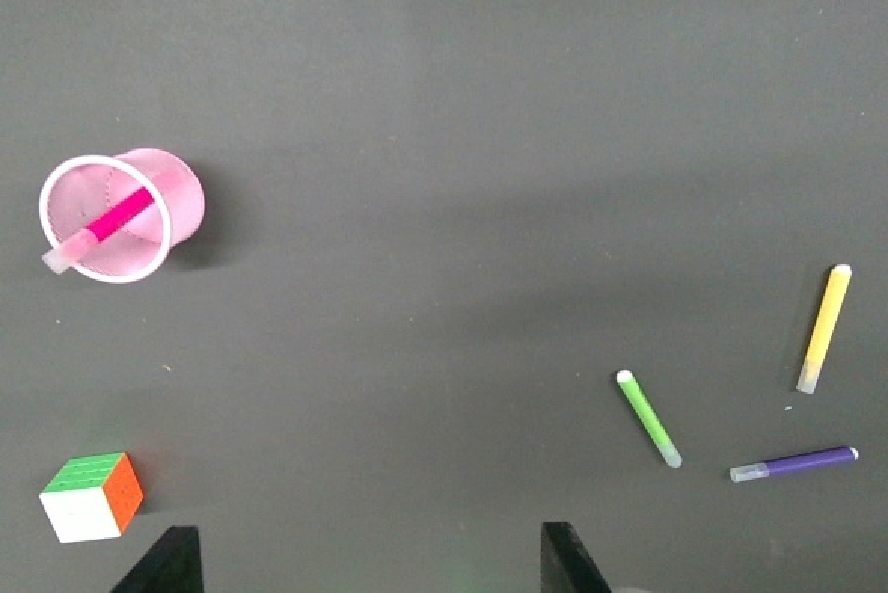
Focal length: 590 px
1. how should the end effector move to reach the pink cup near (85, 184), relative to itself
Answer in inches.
left 9.4, up 6.2 and forward 11.6
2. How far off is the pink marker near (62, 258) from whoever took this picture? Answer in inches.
16.0
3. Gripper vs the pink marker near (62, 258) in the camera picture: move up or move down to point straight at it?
up
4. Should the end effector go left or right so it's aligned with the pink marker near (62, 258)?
left
